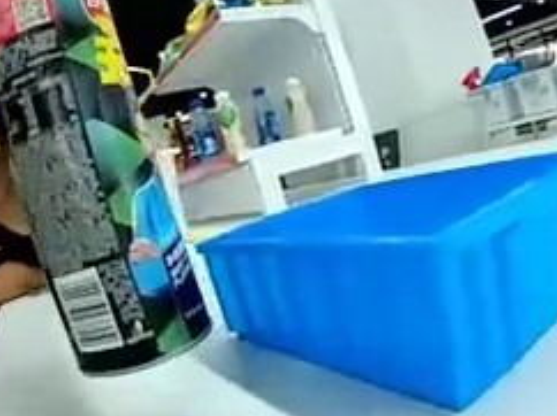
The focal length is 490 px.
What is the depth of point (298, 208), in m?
0.38
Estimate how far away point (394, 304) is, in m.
0.18
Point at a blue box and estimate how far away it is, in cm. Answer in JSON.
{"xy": [410, 270], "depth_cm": 16.3}
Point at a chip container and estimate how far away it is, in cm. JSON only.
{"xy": [70, 157], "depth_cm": 18.8}
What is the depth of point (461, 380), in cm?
15.8
